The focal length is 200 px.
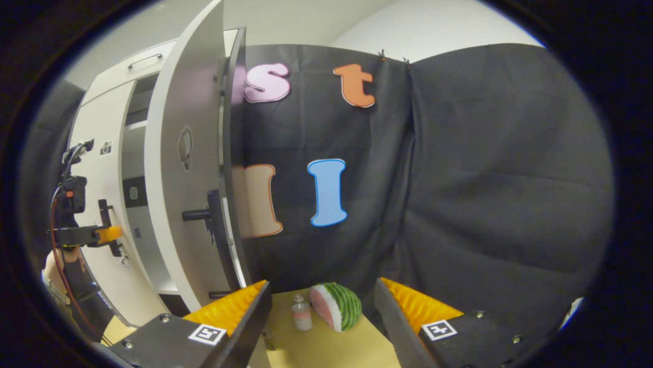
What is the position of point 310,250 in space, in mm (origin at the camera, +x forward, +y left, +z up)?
(774, 66, -313)

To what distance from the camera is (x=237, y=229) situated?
0.332 m

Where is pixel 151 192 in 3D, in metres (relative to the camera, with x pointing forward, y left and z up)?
(0.098, 0.123, -0.002)

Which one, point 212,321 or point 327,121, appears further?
point 327,121

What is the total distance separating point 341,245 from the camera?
0.807m

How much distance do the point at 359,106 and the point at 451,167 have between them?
47.0cm

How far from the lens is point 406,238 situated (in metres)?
0.842

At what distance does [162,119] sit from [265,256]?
740mm

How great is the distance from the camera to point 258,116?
67.6cm

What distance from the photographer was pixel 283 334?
1.604ft

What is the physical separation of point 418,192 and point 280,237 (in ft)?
2.033

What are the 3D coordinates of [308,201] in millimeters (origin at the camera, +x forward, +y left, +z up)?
(757, 69, -75)

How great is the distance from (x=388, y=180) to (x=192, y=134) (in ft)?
2.481

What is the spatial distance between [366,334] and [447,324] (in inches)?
25.35

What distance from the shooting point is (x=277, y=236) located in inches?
28.63

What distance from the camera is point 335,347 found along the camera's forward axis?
0.422m

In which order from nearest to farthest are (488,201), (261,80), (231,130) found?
(231,130) < (488,201) < (261,80)

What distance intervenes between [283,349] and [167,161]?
696 mm

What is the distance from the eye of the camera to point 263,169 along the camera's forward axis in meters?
0.685

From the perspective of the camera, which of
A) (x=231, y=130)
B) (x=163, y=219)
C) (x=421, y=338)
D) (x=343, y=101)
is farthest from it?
(x=343, y=101)

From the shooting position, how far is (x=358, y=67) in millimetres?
771

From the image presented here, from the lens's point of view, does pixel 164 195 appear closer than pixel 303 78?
Yes
